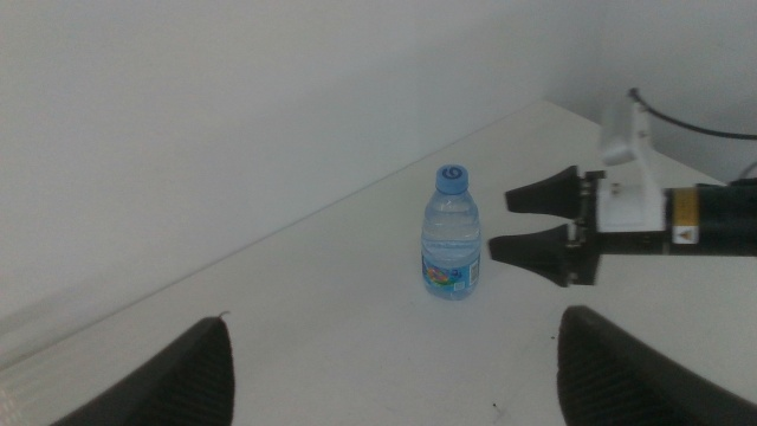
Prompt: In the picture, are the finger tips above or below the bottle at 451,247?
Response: In the picture, the finger tips are below the bottle at 451,247.

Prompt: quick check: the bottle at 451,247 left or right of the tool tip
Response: It's right for the bottle at 451,247.

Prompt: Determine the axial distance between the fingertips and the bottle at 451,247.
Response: The bottle at 451,247 is 38.3 cm ahead.

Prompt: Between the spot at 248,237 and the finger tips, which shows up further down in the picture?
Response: In the picture, the finger tips appear further down.

